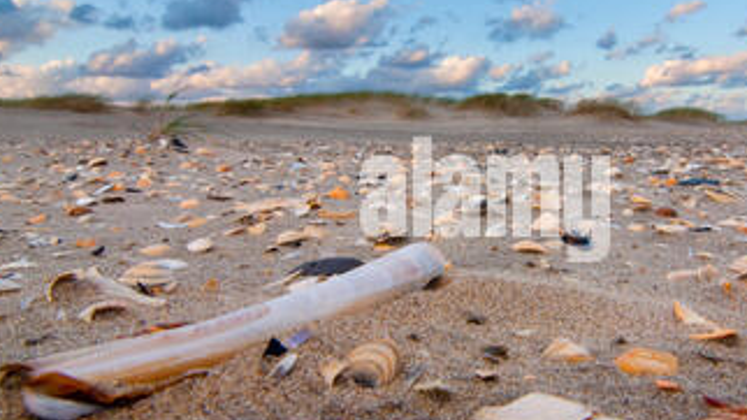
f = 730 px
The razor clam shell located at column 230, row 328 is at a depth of 23 centimeters.
